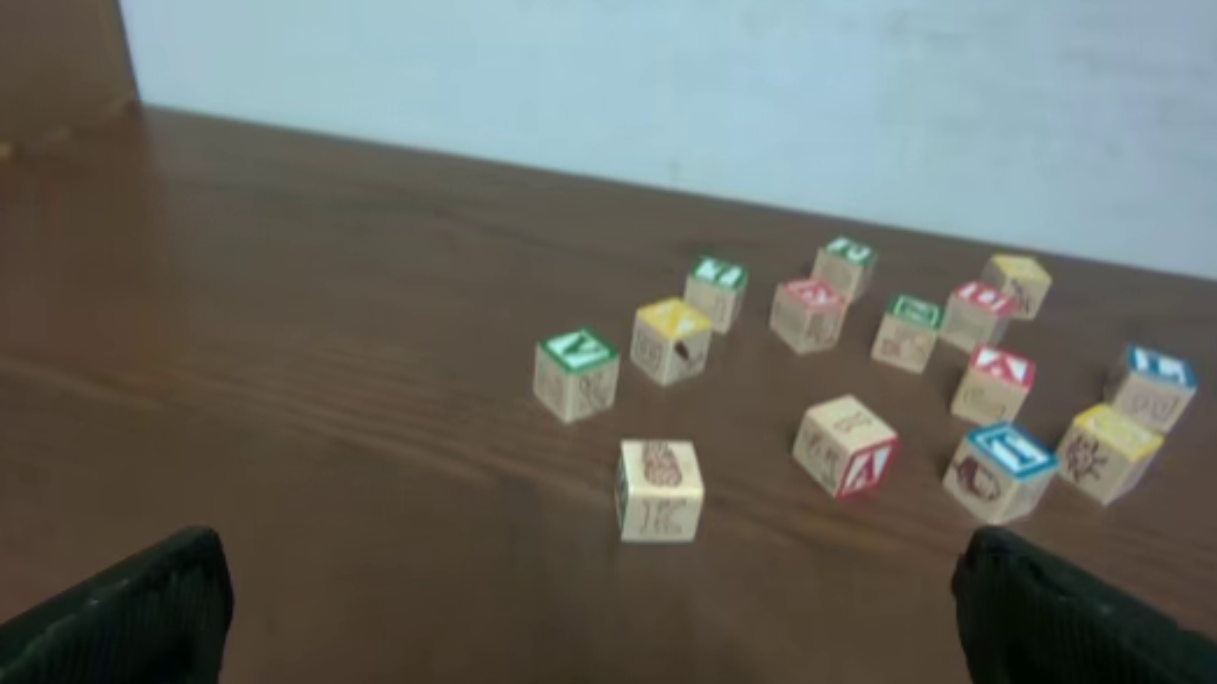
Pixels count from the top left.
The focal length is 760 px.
Prompt: Quick one: is the cube at pixel x=662, y=489 under 0.58 inches wide? (yes/no)
Response: no

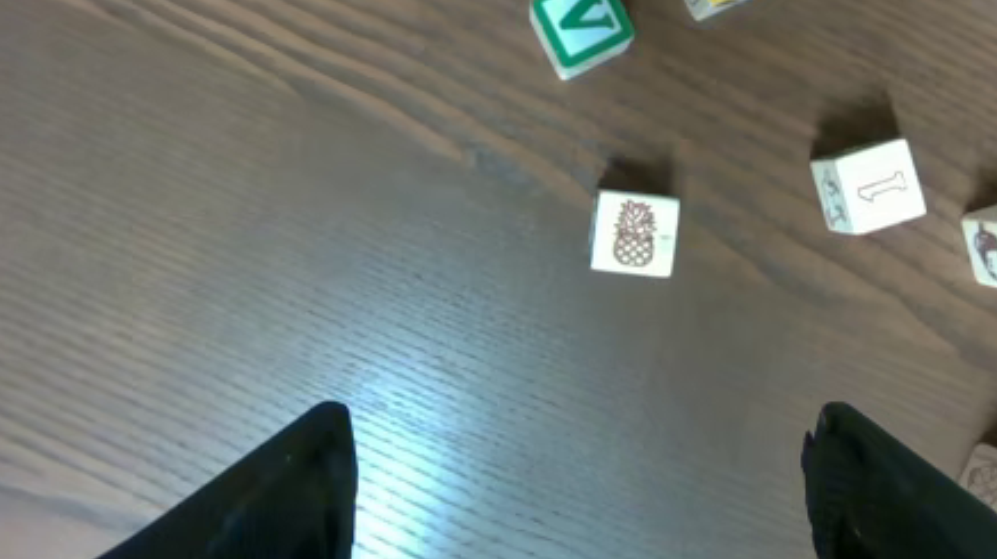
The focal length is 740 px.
Prompt: Quick one: is the pineapple block at pixel x=633, y=227 under 3 inches wide? (yes/no)
Response: yes

